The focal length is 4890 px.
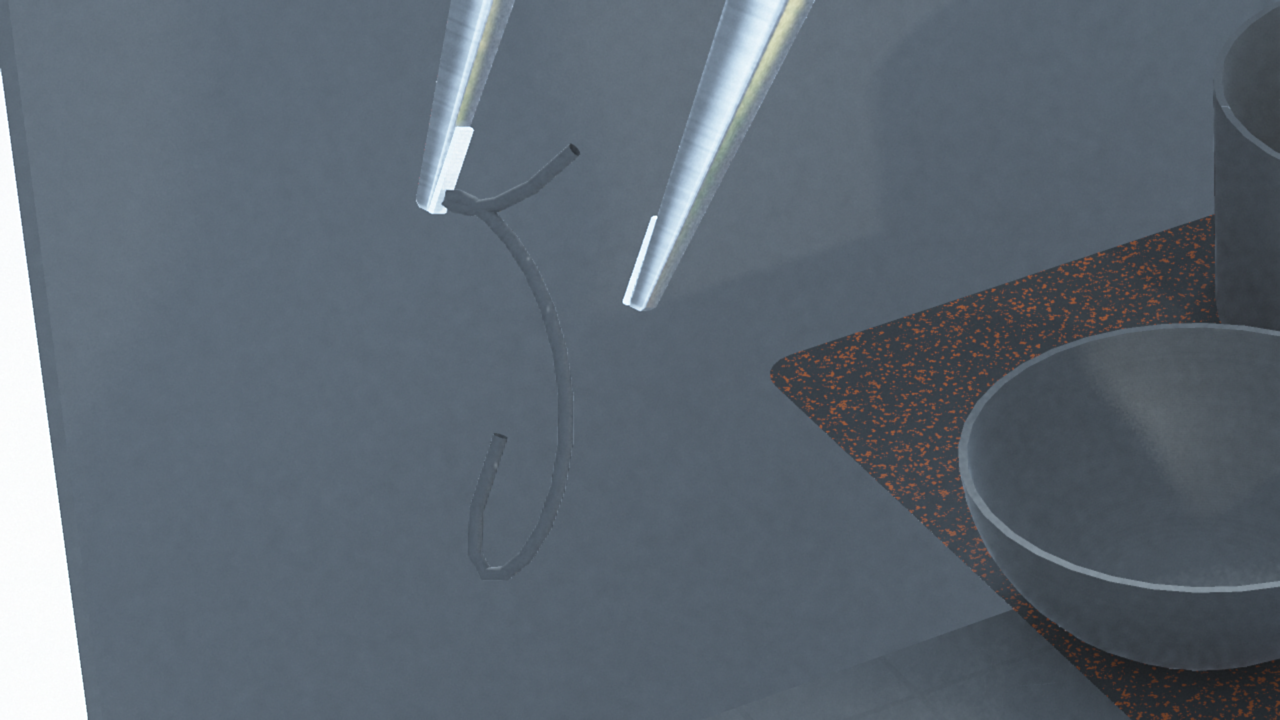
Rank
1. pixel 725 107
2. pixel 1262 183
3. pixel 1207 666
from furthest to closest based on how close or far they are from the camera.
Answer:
1. pixel 1262 183
2. pixel 1207 666
3. pixel 725 107

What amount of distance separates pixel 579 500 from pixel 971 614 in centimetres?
22.8

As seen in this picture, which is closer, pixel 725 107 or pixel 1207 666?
pixel 725 107

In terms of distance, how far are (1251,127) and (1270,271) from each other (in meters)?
0.10

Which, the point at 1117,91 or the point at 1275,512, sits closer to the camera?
the point at 1275,512

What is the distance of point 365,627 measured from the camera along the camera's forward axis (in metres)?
2.01

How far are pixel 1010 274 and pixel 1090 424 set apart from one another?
1.244 ft

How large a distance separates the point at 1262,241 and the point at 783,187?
29.0 cm

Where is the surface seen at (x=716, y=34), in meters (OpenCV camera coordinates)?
(0.018, -0.078, 1.165)

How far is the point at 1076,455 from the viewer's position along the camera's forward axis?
67.37 inches

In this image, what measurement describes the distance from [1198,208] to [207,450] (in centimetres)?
46.7

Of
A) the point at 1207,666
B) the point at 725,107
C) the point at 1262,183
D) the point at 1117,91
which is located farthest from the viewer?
the point at 1117,91

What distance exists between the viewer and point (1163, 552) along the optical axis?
1699mm

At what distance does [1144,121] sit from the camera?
2.08m

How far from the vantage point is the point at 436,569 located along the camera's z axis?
2.01 m

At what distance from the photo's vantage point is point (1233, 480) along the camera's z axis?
5.627 feet

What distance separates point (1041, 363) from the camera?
1699mm

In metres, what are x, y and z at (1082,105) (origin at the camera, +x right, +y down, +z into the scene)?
(0.187, -0.107, 2.063)

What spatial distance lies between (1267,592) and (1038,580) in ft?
0.25

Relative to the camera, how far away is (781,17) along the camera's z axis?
3.797ft

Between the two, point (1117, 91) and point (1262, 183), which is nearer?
point (1262, 183)

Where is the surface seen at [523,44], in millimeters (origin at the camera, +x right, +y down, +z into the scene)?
(-45, -123, 1910)

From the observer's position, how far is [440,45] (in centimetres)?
189.2
